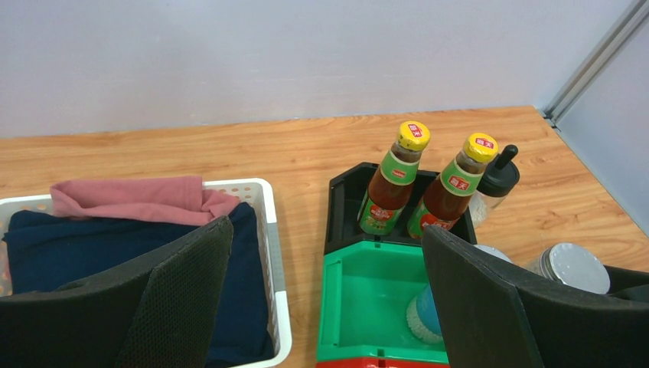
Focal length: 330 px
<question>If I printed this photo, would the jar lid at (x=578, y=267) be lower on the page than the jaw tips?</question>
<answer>yes</answer>
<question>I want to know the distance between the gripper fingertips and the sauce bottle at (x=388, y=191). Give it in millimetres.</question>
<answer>240 mm</answer>
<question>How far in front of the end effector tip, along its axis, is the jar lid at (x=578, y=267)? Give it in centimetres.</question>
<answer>6.1 cm</answer>
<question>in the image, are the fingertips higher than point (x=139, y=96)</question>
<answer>no</answer>
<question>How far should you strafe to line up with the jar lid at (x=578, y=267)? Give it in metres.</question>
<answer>0.232 m to the right</answer>
